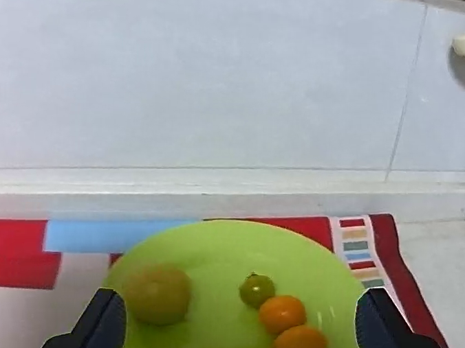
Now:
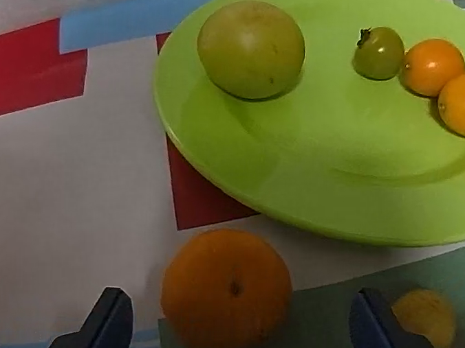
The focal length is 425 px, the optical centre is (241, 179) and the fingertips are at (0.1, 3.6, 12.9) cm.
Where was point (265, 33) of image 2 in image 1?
[164, 288]
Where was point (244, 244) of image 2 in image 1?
out of view
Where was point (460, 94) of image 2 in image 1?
[287, 341]
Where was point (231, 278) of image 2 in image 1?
out of view
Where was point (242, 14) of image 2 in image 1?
[149, 275]
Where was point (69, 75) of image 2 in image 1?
[46, 270]
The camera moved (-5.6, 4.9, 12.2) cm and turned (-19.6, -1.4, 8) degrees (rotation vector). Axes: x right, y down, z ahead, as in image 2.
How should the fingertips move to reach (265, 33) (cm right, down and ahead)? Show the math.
In image 1: (164, 288)
Lens distortion: too large to triangulate
Estimated depth ≈ 18.4 cm
Right of the camera ≈ 1.1 cm
Down from the camera ≈ -6.6 cm
Offset = (right, down, depth) − fingertips = (1.1, -6.6, 18.4) − (0.1, 3.6, 12.9) = (1.0, -10.2, 5.5) cm
Would closing now pinch that exact spot? no
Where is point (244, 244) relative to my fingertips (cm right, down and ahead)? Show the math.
In image 1: out of view, so can't triangulate
Estimated depth ≈ 12.9 cm
Right of the camera = (x − centre x) × depth ÷ focal length = (244 − 241) × 12.9 ÷ 425 = 0.1 cm
Down from the camera = (y − centre y) × depth ÷ focal length = (244 − 179) × 12.9 ÷ 425 = 2.0 cm
Offset = (right, down, depth) − fingertips = (0.1, 2.0, 12.9) − (0.1, 3.6, 12.9) = (0.0, -1.6, 0.0) cm
Would closing now pinch that exact spot? maybe
